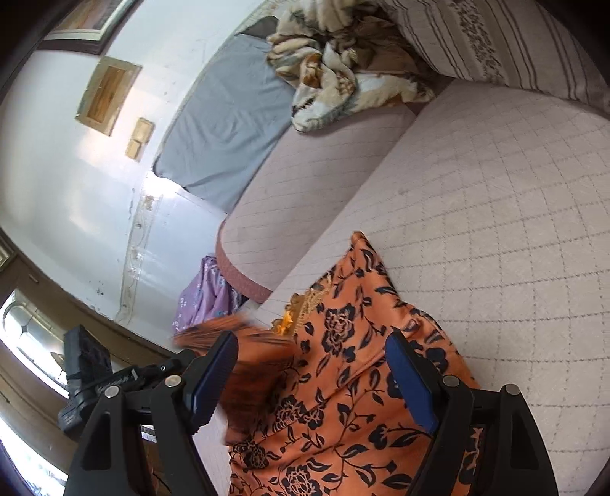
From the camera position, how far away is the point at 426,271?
0.257 metres

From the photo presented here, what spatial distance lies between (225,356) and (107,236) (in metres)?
1.234

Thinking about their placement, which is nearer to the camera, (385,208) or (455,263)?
(455,263)

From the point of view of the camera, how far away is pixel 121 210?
0.785 meters

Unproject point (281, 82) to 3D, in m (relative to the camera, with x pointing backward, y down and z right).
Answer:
(-0.518, -0.529, -0.078)

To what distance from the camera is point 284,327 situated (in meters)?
0.450

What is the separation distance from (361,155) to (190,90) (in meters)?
0.656

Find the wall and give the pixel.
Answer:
(76, 183)

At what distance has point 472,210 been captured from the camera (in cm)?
22.4

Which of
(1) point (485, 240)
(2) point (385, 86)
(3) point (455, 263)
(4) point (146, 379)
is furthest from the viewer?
(2) point (385, 86)

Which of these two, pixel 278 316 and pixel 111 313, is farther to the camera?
pixel 111 313

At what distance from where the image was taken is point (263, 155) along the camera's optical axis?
0.625 m

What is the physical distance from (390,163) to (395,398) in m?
0.439

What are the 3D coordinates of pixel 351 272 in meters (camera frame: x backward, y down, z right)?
(-0.339, 0.006, 0.061)

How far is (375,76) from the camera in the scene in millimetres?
392

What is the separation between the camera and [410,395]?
7.8 cm

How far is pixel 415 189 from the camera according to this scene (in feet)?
1.093

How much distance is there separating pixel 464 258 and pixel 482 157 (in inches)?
6.05
